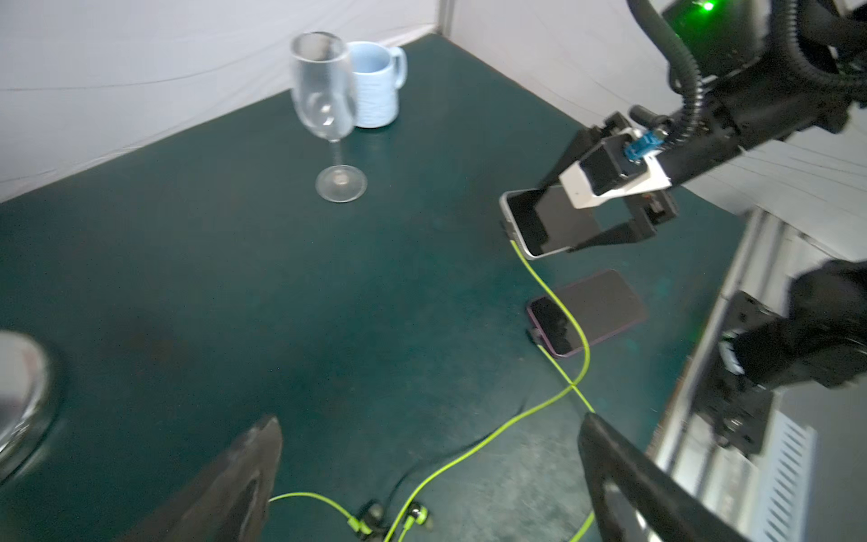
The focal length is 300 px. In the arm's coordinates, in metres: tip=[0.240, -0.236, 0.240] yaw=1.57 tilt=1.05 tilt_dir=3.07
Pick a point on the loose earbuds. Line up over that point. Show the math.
Loose earbuds: at (413, 514)
Going straight down, the gripper lands at: (402, 459)
Offset right in the picture ≈ 0.011 m
Offset up in the picture ≈ -0.039 m
Picture right, in the arm's axes = (cos(yaw), sin(yaw)) = (cos(1.57), sin(1.57)) = (0.001, 1.000)
Picture up, in the arm's axes = (-sin(yaw), cos(yaw)) = (-1.000, 0.001)
Move = offset right * picture right + offset up * picture up = 0.011 * (0.001, 1.000) + (-0.039) * (-1.000, 0.001) = (0.039, 0.011) m
New position = tip + move = (0.240, -0.236) + (0.039, 0.011) = (0.279, -0.225) m
Distance to move = sqrt(0.039^2 + 0.011^2) = 0.041 m
Lined up already (within 0.02 m)? 0.041 >= 0.02, so no
